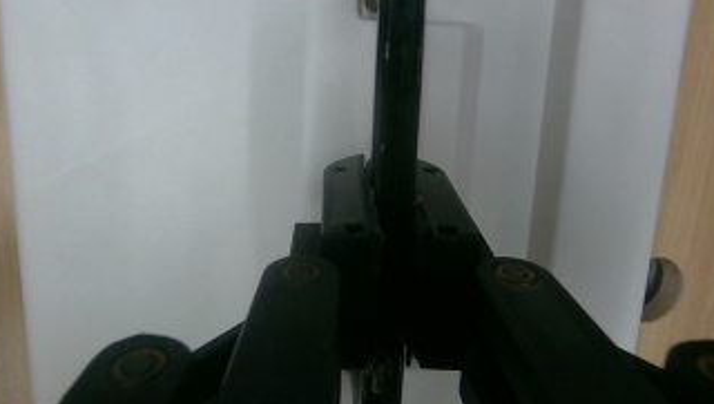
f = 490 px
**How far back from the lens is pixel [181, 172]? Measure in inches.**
7.0

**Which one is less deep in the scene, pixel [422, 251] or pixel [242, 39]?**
pixel [422, 251]

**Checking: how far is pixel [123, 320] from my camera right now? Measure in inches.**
7.4

